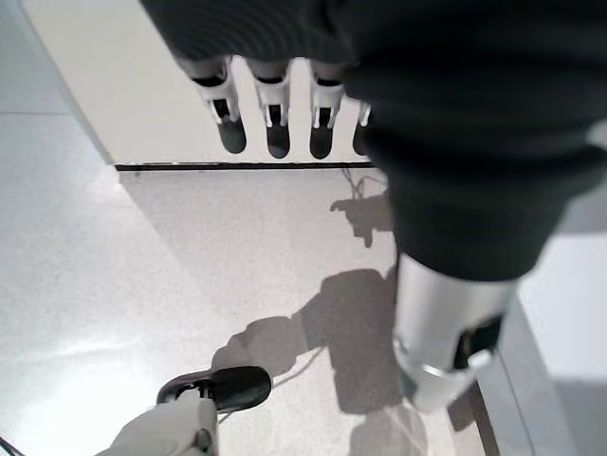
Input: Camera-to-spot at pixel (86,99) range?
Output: 17.1 inches
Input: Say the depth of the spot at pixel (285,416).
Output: 19.6 inches
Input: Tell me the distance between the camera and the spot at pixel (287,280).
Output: 23.3 inches
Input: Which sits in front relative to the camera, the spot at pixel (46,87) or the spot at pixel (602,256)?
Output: the spot at pixel (602,256)
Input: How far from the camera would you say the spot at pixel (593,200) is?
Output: 13.1 inches
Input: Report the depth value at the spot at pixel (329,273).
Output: 24.0 inches
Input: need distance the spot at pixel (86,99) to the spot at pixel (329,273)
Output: 19.5 inches
